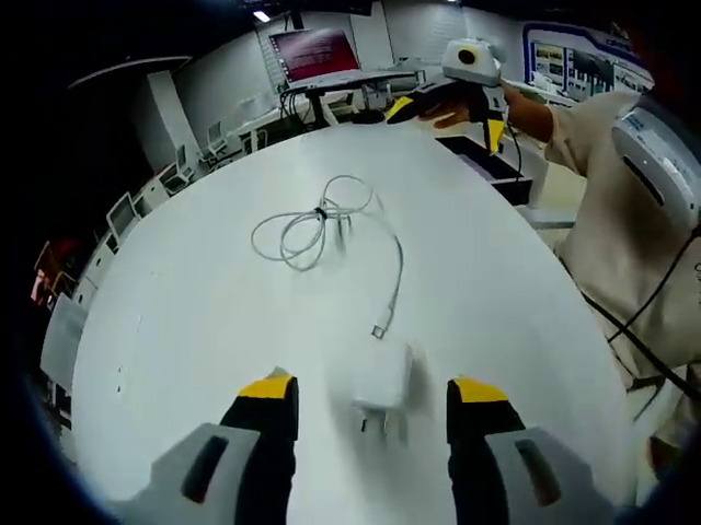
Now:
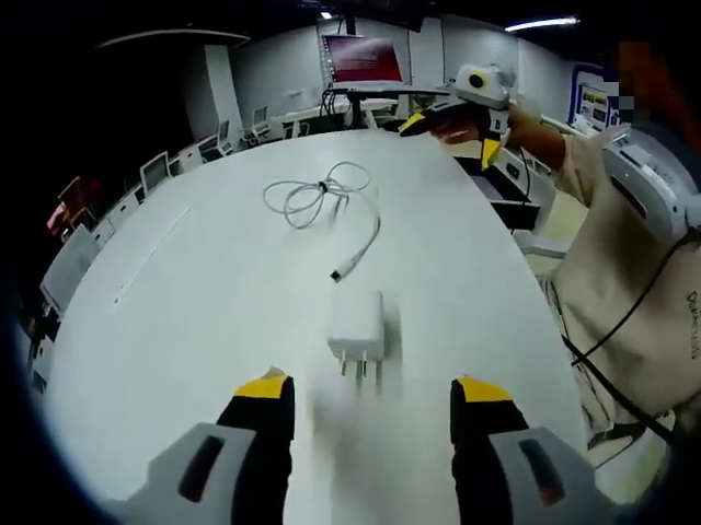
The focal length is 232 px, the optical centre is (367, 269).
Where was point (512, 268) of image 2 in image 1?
[549, 274]
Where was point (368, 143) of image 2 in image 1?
[349, 143]
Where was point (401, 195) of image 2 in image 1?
[409, 204]
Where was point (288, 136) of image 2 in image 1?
[247, 147]
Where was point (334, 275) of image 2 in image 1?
[375, 331]
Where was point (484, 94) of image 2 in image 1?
[476, 71]
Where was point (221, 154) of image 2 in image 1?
[184, 181]
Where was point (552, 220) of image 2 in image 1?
[546, 192]
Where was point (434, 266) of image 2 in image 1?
[478, 293]
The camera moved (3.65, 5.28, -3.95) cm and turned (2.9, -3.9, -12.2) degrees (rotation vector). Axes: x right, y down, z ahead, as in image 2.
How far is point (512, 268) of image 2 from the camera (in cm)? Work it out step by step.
Same point in image 1: (549, 274)
Lens distortion: too large to triangulate
Depth ≈ 20.0 cm
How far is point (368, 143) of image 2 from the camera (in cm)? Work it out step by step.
Same point in image 1: (349, 143)
Lens distortion: too large to triangulate
Depth ≈ 52.0 cm
